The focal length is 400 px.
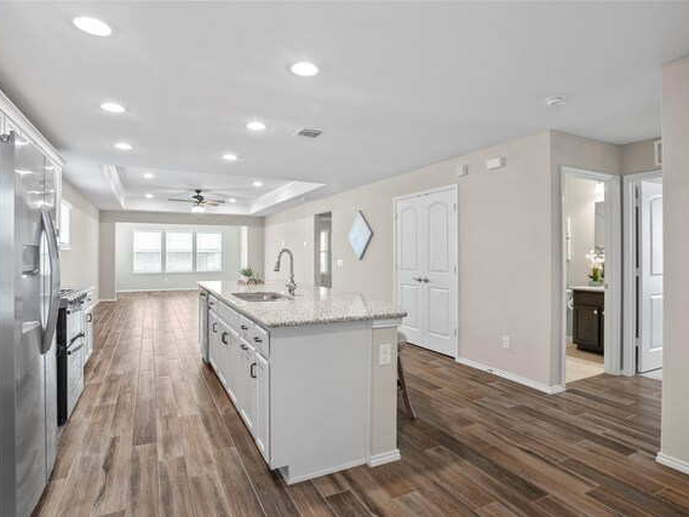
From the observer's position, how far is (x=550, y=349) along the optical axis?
3.53m

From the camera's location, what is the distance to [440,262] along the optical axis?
485 centimetres

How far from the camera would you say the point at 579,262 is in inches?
224

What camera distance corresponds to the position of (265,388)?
2.23 meters

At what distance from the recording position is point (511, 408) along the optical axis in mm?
3185

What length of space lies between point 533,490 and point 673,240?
1.64m

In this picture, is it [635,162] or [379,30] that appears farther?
[635,162]

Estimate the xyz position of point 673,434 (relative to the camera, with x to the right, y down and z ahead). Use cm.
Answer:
(194, 103, 233)

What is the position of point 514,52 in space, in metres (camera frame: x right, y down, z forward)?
(0.95, -1.15, 2.23)

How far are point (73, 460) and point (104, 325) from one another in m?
5.30

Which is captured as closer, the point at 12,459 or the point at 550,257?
the point at 12,459

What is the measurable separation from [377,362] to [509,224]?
2.31 meters

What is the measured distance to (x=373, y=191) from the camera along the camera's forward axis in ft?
20.5

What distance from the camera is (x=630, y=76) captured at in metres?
2.52

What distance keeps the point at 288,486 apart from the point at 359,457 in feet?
1.45

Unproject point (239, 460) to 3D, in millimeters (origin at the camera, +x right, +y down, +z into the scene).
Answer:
(-627, 1206, 2411)

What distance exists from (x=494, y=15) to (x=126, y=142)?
3.62 metres

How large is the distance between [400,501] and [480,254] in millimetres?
2856

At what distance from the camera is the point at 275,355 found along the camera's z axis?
216 cm

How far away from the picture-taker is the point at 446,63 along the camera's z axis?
7.75ft

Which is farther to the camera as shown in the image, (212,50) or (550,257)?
(550,257)

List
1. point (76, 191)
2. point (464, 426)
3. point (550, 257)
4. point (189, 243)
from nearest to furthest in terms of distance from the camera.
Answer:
point (464, 426) < point (550, 257) < point (76, 191) < point (189, 243)

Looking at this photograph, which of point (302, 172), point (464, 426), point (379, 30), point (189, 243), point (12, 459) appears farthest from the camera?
point (189, 243)
